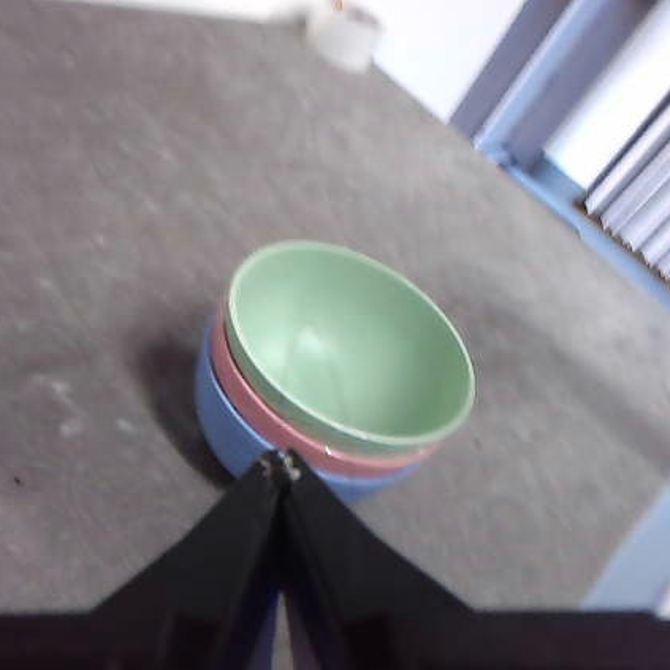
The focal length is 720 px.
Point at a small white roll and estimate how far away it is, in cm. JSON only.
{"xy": [341, 34], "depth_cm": 105.3}
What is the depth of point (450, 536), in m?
0.49
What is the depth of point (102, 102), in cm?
69.5
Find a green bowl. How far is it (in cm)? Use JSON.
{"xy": [349, 342], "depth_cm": 48.7}
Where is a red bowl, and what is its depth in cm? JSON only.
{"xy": [247, 396], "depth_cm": 35.9}
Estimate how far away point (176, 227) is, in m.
0.61
